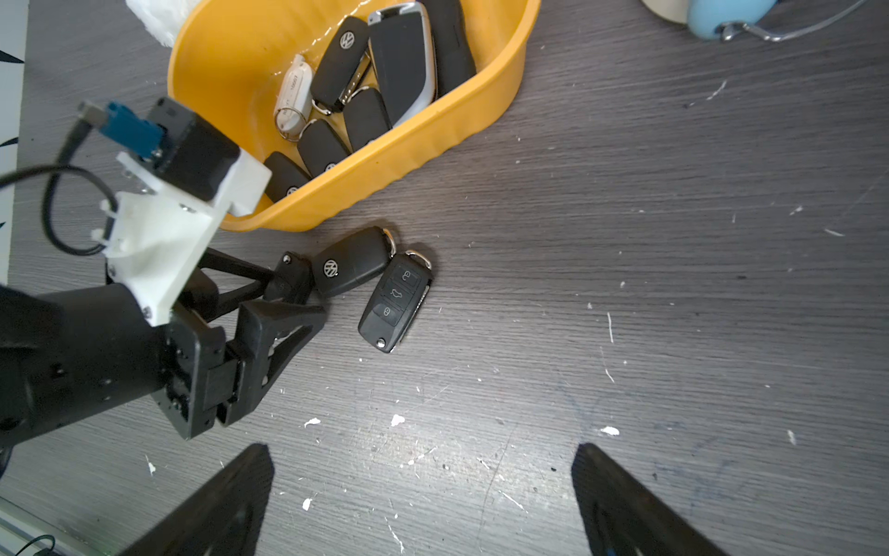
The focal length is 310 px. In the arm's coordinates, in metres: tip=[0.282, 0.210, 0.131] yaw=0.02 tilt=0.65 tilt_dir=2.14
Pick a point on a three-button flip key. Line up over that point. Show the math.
Three-button flip key: at (395, 301)
Going straight down, the gripper lands at: (499, 376)
Offset right in the image ≈ -0.067 m
Offset up in the image ≈ 0.045 m
Image right, in the arm's axes = (cos(yaw), sin(yaw)) = (cos(0.02), sin(0.02)) = (1.000, 0.020)
Image up, in the arm's axes = (-sin(yaw), cos(yaw)) = (-0.020, 1.000)
Move = offset right × image right + offset up × image up = -0.067 × (1.000, 0.020) + 0.045 × (-0.020, 1.000) = (-0.068, 0.044) m
Target = tip + move = (0.282, 0.210) + (-0.068, 0.044) = (0.214, 0.254) m
Length of the move = √((-0.068)² + 0.044²) = 0.081 m
Lined up before moving (within 0.02 m)? 0.081 ≥ 0.02, so no
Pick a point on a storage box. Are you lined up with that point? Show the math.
Storage box: at (432, 139)
Going straight down, the gripper lands at: (499, 376)
Offset right in the image ≈ -0.031 m
Offset up in the image ≈ 0.137 m
Image right, in the arm's axes = (cos(yaw), sin(yaw)) = (cos(0.02), sin(0.02)) = (1.000, 0.020)
Image up, in the arm's axes = (-sin(yaw), cos(yaw)) = (-0.020, 1.000)
Move = offset right × image right + offset up × image up = -0.031 × (1.000, 0.020) + 0.137 × (-0.020, 1.000) = (-0.034, 0.136) m
Target = tip + move = (0.282, 0.210) + (-0.034, 0.136) = (0.248, 0.346) m
Length of the move = √((-0.034)² + 0.136²) = 0.140 m
Lined up (within 0.02 m)? 0.140 ≥ 0.02, so no
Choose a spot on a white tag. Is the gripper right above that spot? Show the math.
White tag: at (293, 96)
Going straight down, the gripper lands at: (499, 376)
Offset right in the image ≈ -0.155 m
Offset up in the image ≈ 0.197 m
Image right, in the arm's axes = (cos(yaw), sin(yaw)) = (cos(0.02), sin(0.02)) = (1.000, 0.020)
Image up, in the arm's axes = (-sin(yaw), cos(yaw)) = (-0.020, 1.000)
Move = offset right × image right + offset up × image up = -0.155 × (1.000, 0.020) + 0.197 × (-0.020, 1.000) = (-0.159, 0.194) m
Target = tip + move = (0.282, 0.210) + (-0.159, 0.194) = (0.123, 0.404) m
Length of the move = √((-0.159)² + 0.194²) = 0.251 m
Lined up (within 0.02 m)? 0.251 ≥ 0.02, so no
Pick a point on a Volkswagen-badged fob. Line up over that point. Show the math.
Volkswagen-badged fob: at (351, 262)
Going straight down, the gripper lands at: (499, 376)
Offset right in the image ≈ -0.103 m
Offset up in the image ≈ 0.072 m
Image right, in the arm's axes = (cos(yaw), sin(yaw)) = (cos(0.02), sin(0.02)) = (1.000, 0.020)
Image up, in the arm's axes = (-sin(yaw), cos(yaw)) = (-0.020, 1.000)
Move = offset right × image right + offset up × image up = -0.103 × (1.000, 0.020) + 0.072 × (-0.020, 1.000) = (-0.104, 0.070) m
Target = tip + move = (0.282, 0.210) + (-0.104, 0.070) = (0.178, 0.280) m
Length of the move = √((-0.104)² + 0.070²) = 0.125 m
Lined up before moving (within 0.02 m)? 0.125 ≥ 0.02, so no
